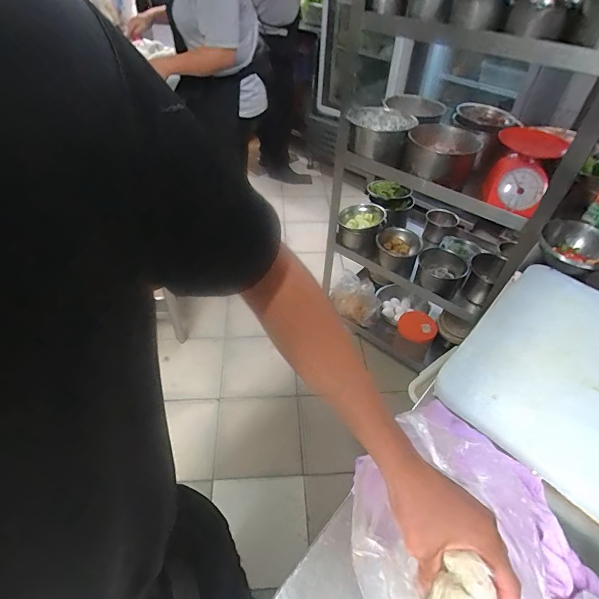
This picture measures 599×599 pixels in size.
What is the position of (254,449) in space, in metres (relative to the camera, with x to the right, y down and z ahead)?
(-0.164, 0.547, 1.385)

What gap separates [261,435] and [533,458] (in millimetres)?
1085

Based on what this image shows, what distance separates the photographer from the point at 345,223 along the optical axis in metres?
1.37

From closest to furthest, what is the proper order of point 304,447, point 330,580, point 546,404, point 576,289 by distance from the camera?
point 330,580 → point 546,404 → point 576,289 → point 304,447

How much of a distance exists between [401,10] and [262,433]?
135.4cm

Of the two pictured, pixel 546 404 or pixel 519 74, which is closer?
pixel 546 404

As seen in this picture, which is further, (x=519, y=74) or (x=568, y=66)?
(x=519, y=74)

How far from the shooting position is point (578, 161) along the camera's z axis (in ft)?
2.88

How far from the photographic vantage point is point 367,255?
136.4 cm

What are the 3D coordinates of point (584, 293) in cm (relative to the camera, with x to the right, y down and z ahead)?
(51.4, -1.0, 68.1)

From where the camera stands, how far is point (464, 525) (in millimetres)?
308

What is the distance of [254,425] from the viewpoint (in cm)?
144.5

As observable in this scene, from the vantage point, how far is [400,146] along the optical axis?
3.586ft

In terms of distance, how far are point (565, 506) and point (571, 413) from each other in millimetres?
121

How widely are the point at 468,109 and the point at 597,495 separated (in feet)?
3.94

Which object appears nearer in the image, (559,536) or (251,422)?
(559,536)

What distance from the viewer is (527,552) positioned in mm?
340

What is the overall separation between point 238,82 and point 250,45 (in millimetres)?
146

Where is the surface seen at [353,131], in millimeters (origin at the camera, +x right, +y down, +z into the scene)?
(161, -507, 1138)

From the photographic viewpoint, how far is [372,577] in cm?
28.8

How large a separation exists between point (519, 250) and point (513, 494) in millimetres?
1095

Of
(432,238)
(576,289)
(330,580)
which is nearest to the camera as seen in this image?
(330,580)

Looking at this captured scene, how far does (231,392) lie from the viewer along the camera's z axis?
60.66 inches
